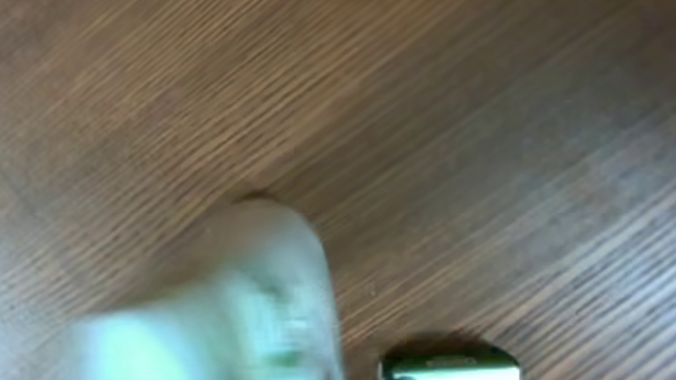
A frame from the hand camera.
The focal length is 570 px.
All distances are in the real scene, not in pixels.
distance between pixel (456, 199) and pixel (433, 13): 3.2 in
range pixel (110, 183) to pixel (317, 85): 3.9 in
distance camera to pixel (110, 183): 9.5 in
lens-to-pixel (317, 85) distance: 9.7 in
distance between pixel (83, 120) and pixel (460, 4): 6.6 in
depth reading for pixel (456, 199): 10.1 in
